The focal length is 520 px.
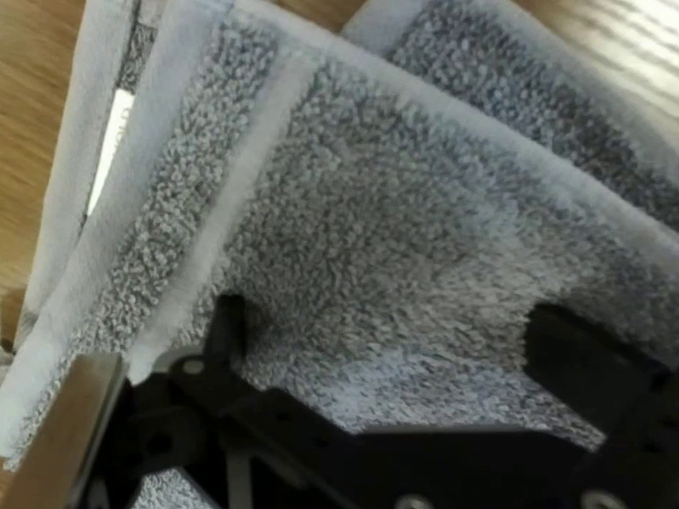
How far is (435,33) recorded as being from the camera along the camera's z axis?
0.431 feet

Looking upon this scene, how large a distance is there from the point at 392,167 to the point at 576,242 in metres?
0.052

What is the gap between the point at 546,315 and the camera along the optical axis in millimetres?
148

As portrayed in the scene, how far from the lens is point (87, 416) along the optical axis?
0.092m

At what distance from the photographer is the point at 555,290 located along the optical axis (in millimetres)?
150

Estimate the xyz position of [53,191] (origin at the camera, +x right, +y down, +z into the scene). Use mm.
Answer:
(-88, -19, 153)

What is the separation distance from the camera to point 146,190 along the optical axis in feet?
0.479

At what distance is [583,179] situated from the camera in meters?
0.138

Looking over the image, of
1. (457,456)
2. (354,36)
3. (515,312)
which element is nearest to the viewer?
(457,456)

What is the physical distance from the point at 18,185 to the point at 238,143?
0.254 ft

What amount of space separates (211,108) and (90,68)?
3.7 cm

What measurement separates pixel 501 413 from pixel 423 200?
0.240 ft

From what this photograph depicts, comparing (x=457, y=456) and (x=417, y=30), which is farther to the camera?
(x=417, y=30)

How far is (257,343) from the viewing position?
0.161m

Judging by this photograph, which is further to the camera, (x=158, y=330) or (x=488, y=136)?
(x=158, y=330)

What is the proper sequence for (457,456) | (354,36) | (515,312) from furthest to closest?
(515,312) > (354,36) > (457,456)

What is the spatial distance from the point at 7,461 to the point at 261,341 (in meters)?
0.127

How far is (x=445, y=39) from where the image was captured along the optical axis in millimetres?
132

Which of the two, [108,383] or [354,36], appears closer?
[108,383]

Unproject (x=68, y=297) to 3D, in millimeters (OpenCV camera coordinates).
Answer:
(-86, 14, 159)

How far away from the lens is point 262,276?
6.03 inches

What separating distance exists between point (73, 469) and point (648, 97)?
0.153 m

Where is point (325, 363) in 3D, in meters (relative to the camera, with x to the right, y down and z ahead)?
(-0.005, 0.034, 0.162)
